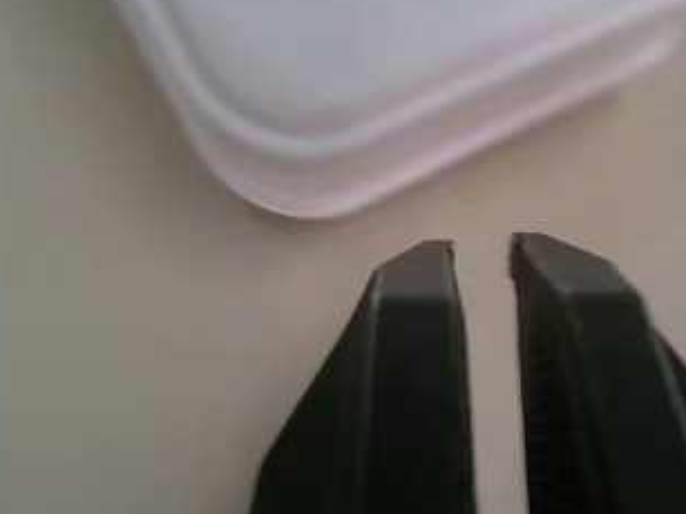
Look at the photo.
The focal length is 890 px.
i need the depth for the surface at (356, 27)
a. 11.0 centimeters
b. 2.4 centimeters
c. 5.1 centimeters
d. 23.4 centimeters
a
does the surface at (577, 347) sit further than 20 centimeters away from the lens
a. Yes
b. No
b
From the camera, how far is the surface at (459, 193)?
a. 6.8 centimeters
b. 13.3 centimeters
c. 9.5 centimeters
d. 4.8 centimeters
b
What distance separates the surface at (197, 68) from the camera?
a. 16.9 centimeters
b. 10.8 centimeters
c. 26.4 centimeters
b
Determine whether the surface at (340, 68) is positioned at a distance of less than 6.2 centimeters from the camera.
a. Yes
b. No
b
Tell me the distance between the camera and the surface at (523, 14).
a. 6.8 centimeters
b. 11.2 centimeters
b
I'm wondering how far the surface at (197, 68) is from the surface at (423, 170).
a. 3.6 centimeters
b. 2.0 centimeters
a
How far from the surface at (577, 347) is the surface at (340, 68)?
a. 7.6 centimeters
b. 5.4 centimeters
b
